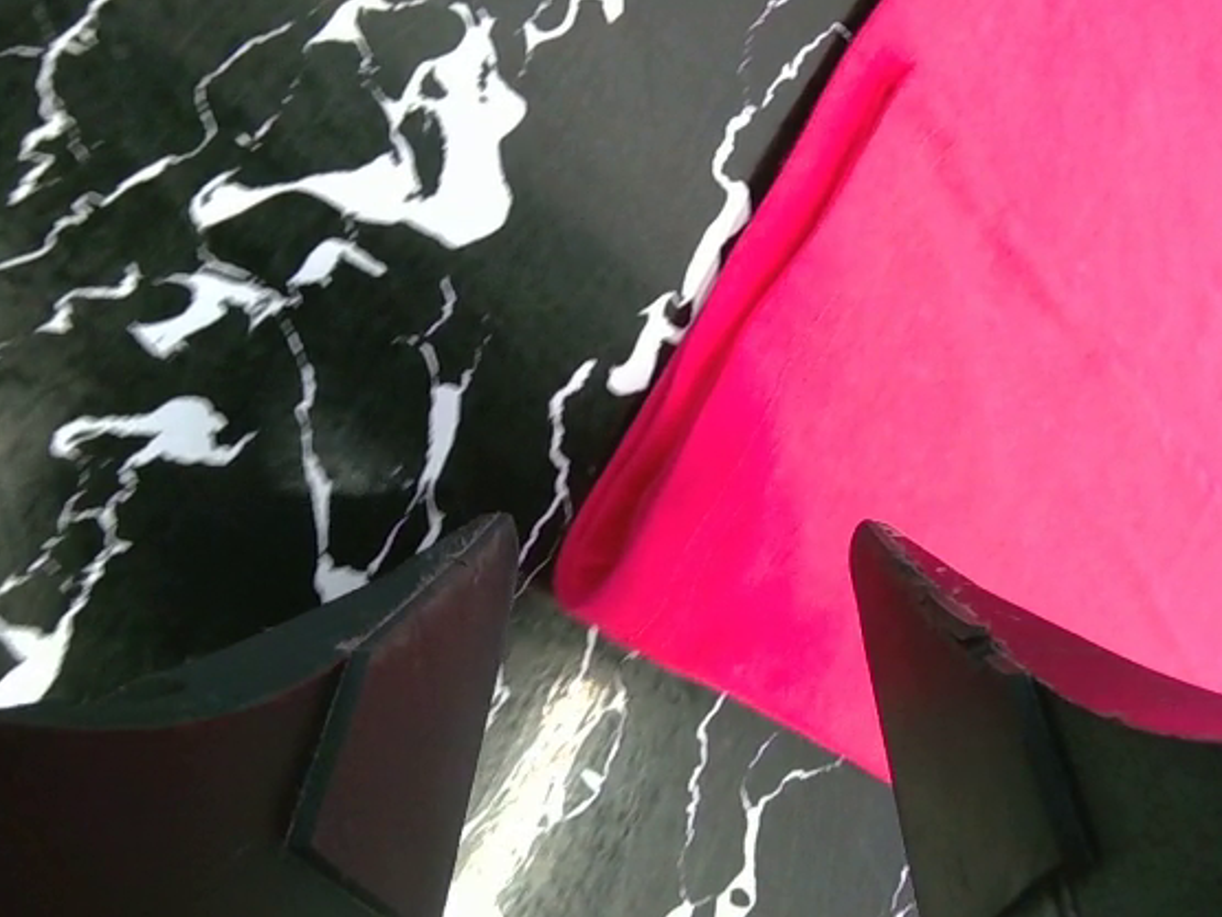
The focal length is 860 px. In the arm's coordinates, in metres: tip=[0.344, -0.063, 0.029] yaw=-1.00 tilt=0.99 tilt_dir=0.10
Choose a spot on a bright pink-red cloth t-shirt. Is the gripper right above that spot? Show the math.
Bright pink-red cloth t-shirt: at (1045, 315)
Spot straight below the gripper: (627, 538)
Error right in the picture ≈ 0.136 m
Error up in the picture ≈ 0.054 m
Picture right, in the arm's axes = (cos(yaw), sin(yaw)) = (cos(-1.00), sin(-1.00)) = (0.540, -0.841)
Picture up, in the arm's axes = (-sin(yaw), cos(yaw)) = (0.841, 0.540)
Move = error right × picture right + error up × picture up = 0.136 × (0.540, -0.841) + 0.054 × (0.841, 0.540) = (0.119, -0.085) m
New position = tip + move = (0.344, -0.063) + (0.119, -0.085) = (0.463, -0.148) m
Length of the move = √(0.119² + (-0.085)²) = 0.146 m
Lined up (within 0.02 m)? 0.146 ≥ 0.02, so no
